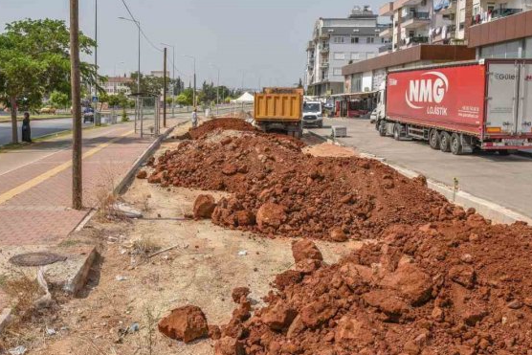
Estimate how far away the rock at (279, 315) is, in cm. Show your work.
Opposite edges: (261, 316), (295, 316)
True size: about 31.3 cm
Size in the image = 295 - 261 = 34 px
Focal length: about 630 px
Distance from the camera = focal length * true size / size in the image = 630 * 31.3 / 34 = 580.0 cm
